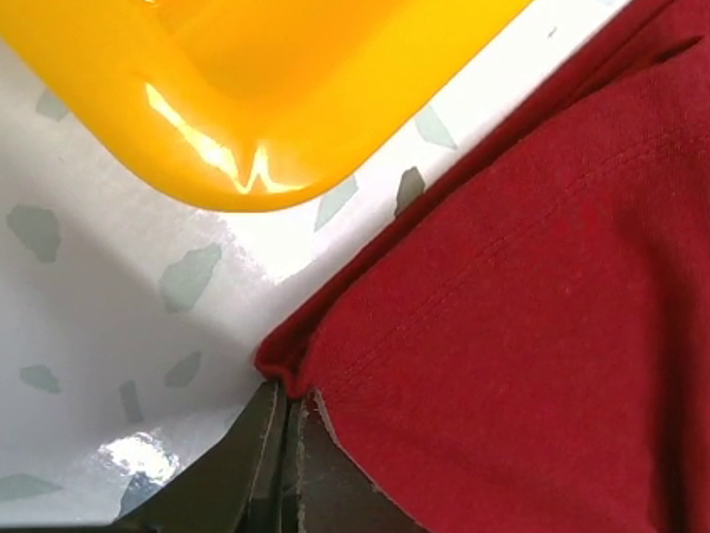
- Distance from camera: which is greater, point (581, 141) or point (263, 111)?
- point (581, 141)
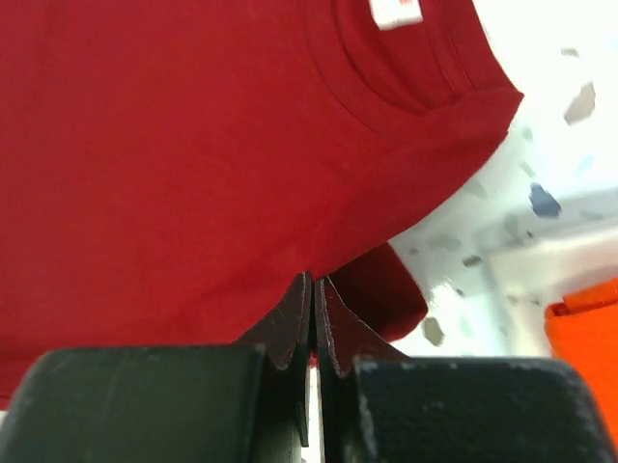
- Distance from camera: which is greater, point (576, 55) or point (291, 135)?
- point (291, 135)
